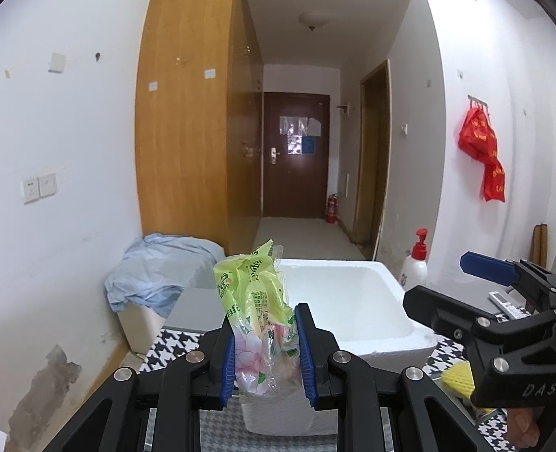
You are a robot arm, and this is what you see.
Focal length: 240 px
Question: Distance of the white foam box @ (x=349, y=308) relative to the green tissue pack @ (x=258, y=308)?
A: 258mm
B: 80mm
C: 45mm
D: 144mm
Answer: A

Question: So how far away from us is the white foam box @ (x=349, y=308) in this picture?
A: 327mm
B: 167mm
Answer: A

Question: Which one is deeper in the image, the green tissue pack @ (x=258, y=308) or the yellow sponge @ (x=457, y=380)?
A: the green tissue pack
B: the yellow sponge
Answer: B

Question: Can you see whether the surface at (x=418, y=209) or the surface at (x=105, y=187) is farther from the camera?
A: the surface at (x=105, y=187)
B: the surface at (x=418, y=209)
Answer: B

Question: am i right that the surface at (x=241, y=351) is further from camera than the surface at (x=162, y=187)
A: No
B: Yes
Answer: A

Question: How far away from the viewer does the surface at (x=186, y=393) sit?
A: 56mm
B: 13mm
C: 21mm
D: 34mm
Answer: A

